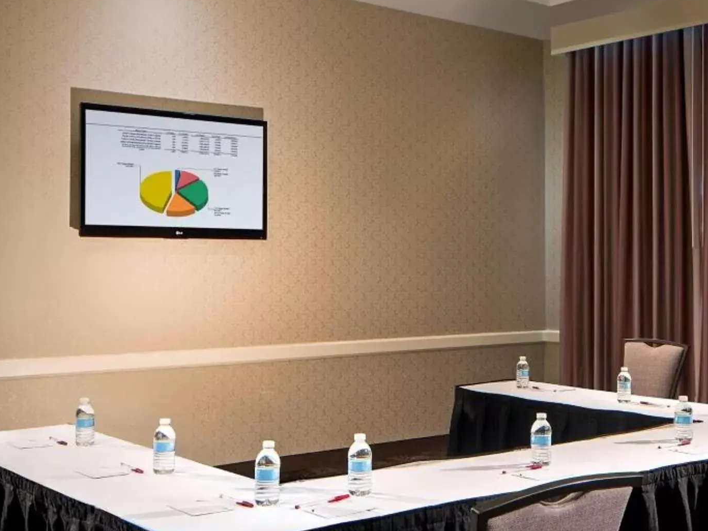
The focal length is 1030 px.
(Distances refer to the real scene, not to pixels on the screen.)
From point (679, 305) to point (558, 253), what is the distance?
4.57ft

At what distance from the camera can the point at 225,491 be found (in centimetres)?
286

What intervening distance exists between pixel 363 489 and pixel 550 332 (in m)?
5.59

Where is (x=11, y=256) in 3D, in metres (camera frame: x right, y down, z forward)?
(-1.83, -0.04, 5.70)

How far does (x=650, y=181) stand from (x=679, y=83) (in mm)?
689

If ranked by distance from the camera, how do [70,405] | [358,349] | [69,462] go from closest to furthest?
[69,462]
[70,405]
[358,349]

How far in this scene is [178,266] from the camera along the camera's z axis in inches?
248

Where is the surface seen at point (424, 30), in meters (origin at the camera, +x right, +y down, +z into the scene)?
(0.51, -1.66, 7.46)

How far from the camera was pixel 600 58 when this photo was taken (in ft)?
24.6

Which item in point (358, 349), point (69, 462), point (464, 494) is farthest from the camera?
point (358, 349)

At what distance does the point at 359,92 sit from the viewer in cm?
712

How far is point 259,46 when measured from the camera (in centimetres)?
665

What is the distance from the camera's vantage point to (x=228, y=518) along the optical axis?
2523mm

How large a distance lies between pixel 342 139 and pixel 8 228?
7.56ft

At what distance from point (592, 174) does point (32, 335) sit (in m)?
4.07

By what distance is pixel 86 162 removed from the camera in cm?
592

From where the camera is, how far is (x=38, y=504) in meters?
3.06

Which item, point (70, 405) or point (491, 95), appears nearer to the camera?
point (70, 405)

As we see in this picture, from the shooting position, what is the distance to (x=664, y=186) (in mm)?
7046

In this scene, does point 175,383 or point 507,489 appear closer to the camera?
point 507,489

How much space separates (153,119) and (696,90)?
3.55m

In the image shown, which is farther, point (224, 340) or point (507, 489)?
point (224, 340)

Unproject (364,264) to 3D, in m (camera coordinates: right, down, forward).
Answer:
(0.08, 0.00, 7.13)
